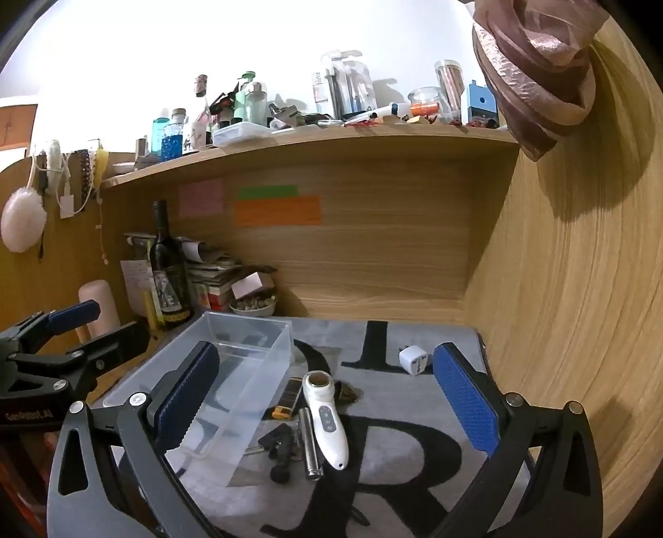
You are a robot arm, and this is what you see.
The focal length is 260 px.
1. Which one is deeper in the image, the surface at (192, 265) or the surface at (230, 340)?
surface at (192, 265)
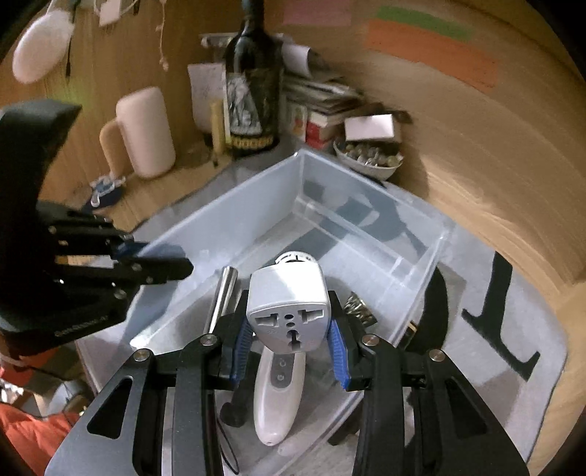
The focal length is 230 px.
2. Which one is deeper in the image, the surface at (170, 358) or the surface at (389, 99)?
surface at (389, 99)
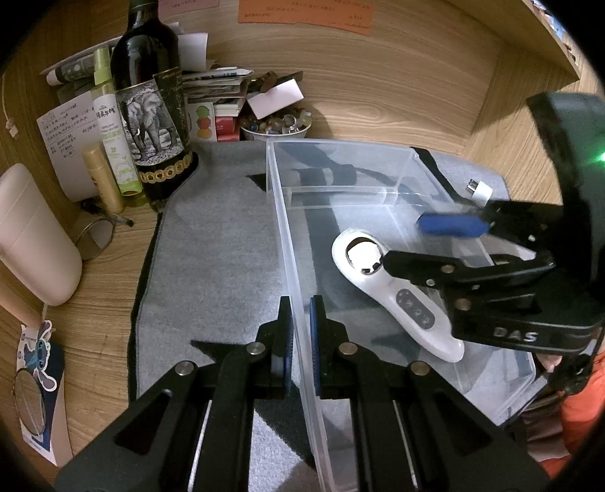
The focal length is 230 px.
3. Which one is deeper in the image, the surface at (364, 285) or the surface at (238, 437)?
surface at (364, 285)
